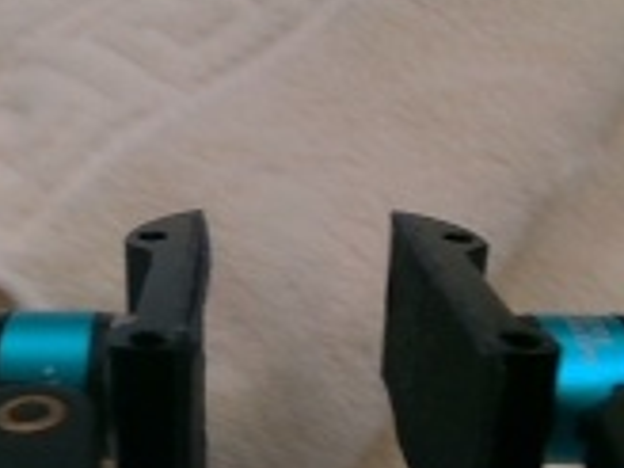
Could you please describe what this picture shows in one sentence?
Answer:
Two black gripper fingers with bright blue parts beside them are held apart over a soft, beige fabric surface with a raised pattern in one corner.
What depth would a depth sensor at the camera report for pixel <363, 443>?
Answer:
Close to 133 millimetres.
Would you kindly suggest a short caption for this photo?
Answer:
Open gripper above beige fabric
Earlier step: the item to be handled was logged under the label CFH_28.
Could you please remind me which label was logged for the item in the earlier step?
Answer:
CFH_28
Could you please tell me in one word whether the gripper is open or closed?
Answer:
Open
